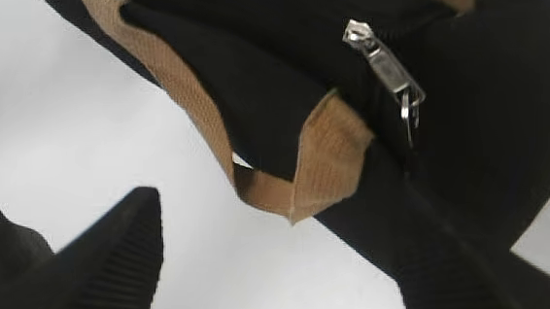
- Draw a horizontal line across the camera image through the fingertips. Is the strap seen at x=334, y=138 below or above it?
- above
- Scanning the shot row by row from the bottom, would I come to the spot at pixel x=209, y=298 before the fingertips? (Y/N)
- Y
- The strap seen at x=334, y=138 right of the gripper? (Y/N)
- Y
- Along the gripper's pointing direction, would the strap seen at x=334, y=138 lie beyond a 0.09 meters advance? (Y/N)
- N
